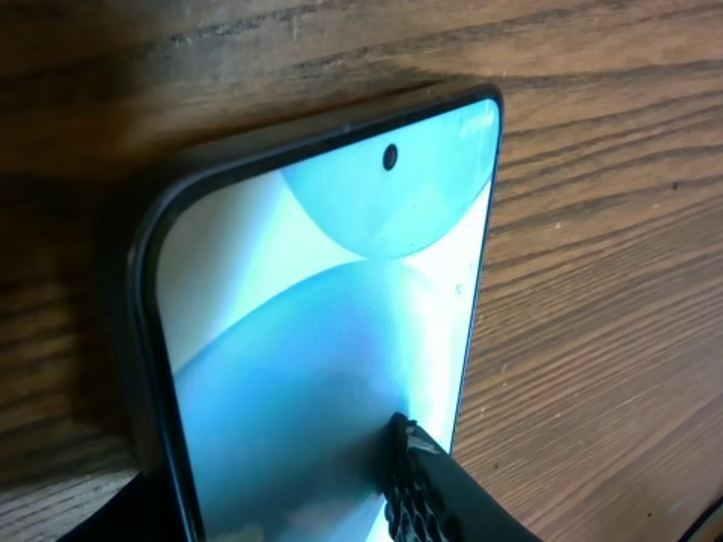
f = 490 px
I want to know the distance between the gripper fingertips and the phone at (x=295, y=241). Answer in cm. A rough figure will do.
5

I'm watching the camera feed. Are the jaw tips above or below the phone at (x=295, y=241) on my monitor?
below

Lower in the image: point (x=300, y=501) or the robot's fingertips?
point (x=300, y=501)

